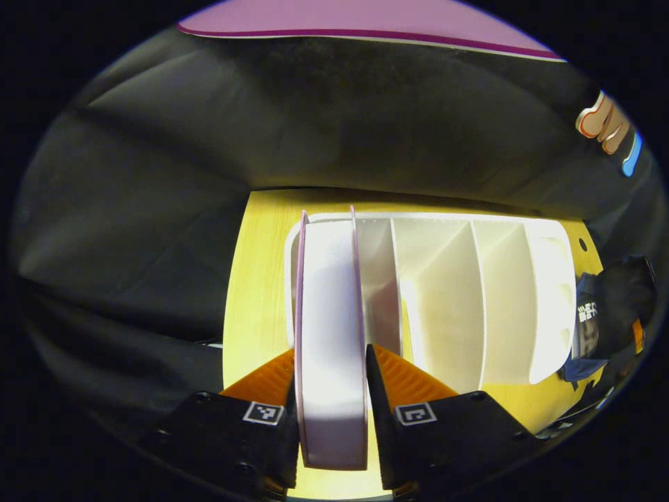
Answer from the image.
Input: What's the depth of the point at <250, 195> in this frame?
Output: 440 millimetres.
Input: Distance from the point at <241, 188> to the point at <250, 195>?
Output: 51 millimetres.
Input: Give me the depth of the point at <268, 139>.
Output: 227 millimetres.
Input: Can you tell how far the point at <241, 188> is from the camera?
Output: 389 millimetres.
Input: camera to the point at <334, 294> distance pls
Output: 132 millimetres.
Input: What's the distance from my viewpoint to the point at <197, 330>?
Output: 499 millimetres.
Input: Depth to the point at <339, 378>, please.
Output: 101 millimetres.
